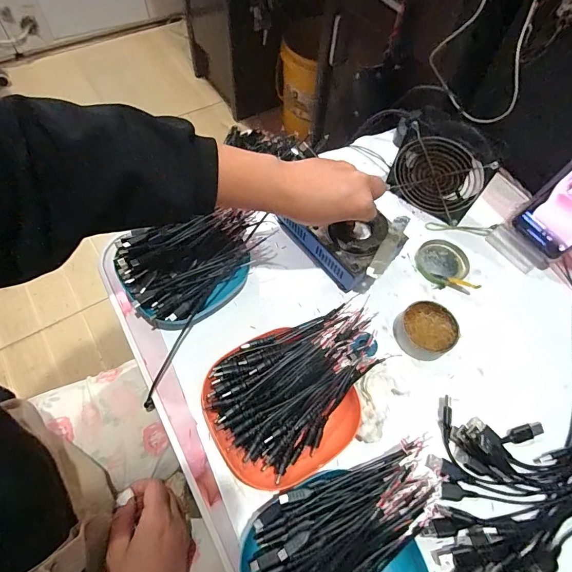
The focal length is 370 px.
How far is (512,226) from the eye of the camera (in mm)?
502

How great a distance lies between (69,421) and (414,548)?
0.383 metres

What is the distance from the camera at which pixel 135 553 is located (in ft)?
1.065

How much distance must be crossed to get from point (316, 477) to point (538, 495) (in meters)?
0.221

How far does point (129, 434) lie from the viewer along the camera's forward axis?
0.421 m

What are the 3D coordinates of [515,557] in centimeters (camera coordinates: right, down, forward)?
(20.0, 23.6, 32.5)

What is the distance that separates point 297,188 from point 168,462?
0.347m

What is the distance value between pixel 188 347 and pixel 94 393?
0.135 meters

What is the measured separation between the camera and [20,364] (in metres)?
0.887

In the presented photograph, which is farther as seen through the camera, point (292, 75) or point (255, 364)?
point (292, 75)

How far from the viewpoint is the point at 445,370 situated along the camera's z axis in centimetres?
42.2

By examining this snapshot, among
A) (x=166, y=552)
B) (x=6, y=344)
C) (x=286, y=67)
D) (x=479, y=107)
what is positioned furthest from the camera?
(x=286, y=67)

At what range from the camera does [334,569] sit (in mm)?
304

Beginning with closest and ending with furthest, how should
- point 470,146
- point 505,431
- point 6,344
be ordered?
point 505,431 → point 470,146 → point 6,344

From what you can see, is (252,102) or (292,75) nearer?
(292,75)

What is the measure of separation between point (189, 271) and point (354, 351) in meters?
0.204

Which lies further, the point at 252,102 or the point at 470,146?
the point at 252,102

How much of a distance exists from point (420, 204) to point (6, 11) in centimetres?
165.5

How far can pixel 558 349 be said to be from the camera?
0.443m

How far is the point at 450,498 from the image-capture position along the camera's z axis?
13.93 inches

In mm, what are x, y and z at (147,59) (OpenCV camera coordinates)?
(-563, -922, 1519)

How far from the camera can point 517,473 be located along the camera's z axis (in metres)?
0.368

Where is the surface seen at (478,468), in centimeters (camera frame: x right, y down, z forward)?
(19.1, 18.0, 37.0)
